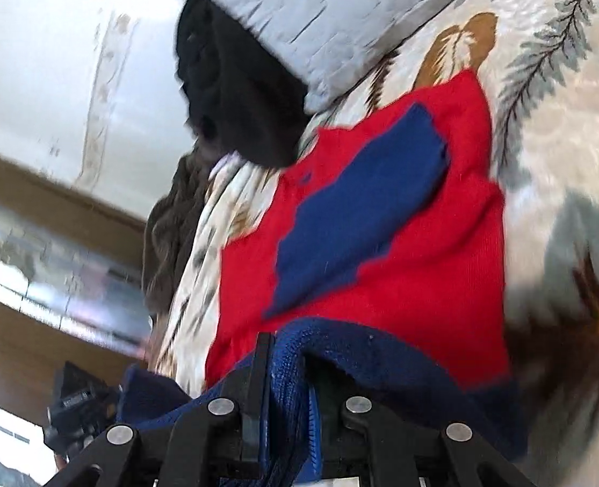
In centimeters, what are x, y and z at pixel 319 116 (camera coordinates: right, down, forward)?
(3.5, -20.7, 51.5)

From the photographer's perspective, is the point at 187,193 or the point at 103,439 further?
the point at 187,193

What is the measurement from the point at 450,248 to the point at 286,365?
139 millimetres

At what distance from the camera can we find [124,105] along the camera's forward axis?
37.51 inches

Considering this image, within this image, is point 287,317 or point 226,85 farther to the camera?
point 226,85

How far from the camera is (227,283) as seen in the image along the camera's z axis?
0.478 m

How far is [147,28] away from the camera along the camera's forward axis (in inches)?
28.34

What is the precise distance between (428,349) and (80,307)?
50.57 inches

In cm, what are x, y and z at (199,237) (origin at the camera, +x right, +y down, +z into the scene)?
(-25.5, -1.7, 81.4)

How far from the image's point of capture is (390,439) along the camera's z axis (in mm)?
61

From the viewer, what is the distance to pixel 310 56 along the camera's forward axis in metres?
0.406

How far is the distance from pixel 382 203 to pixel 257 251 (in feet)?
0.848

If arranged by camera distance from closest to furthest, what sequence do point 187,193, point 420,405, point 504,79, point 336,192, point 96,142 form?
point 420,405, point 504,79, point 336,192, point 187,193, point 96,142

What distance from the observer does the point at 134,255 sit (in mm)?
1271

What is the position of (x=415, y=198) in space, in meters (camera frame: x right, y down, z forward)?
(0.078, -0.030, 0.211)

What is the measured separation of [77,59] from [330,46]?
91.8cm

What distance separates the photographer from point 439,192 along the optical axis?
0.199 meters

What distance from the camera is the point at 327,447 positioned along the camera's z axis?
2.56 inches

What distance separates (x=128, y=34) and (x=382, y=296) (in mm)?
992

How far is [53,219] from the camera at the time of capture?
1106mm

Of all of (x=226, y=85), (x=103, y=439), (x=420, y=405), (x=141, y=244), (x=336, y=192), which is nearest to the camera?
(x=103, y=439)

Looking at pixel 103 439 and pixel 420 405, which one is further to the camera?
pixel 420 405

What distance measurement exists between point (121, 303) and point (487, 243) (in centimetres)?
130.9
